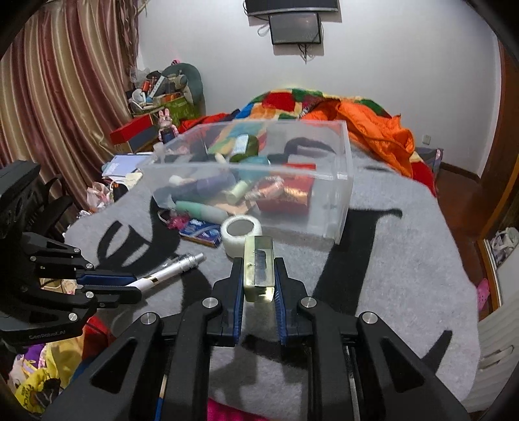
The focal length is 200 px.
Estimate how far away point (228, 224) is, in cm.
19.0
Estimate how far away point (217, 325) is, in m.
0.069
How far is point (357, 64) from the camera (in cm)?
111.9
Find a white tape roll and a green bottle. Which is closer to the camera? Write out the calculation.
White tape roll: pixel (235, 228), depth ≈ 19.4 cm
Green bottle: pixel (246, 146), depth ≈ 28.3 cm
Depths: 19.4 < 28.3
Closer to the camera: white tape roll
